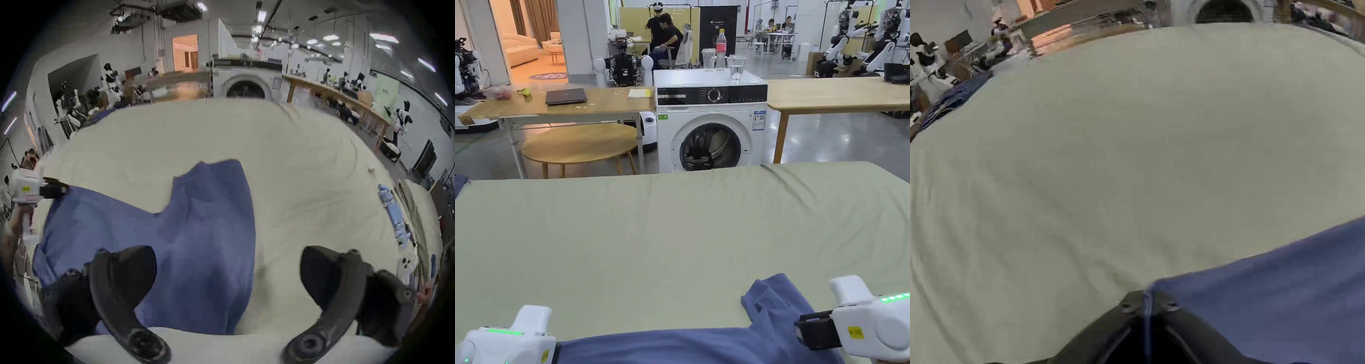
Tell me the distance from the viewpoint to pixel (1136,129). No need to be exact. Say it as you would aloud.
two hundred seventy-three millimetres
nearer the camera? pixel (1130,278) or pixel (1201,136)
pixel (1130,278)
At what distance from the camera does pixel (1125,289) appear? No need to be exact. Say it as you would aloud.
one hundred fifty-two millimetres
depth of pixel (1272,298)
No need to be exact. Say it as you would aloud.
one hundred sixteen millimetres
Depth of pixel (1242,146) from the viewer? No need to be exact. Say it as you would aloud.
two hundred twenty-nine millimetres
